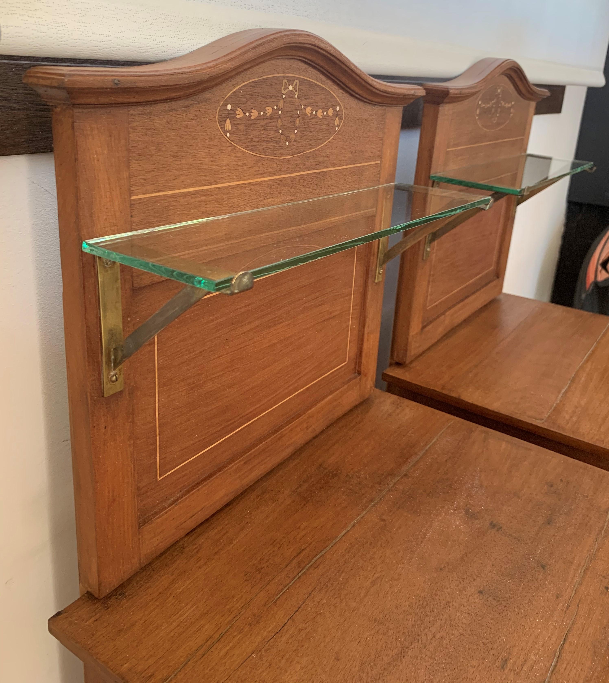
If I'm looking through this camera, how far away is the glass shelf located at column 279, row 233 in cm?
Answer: 83.9
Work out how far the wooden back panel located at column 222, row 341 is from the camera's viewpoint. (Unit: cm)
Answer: 91.9
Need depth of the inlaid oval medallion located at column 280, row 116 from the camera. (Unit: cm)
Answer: 88.7
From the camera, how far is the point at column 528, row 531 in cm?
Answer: 97.0
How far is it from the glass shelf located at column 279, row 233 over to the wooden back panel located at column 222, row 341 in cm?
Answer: 13.4
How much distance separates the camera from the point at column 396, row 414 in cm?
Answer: 118.2
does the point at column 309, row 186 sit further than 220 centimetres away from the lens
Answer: no
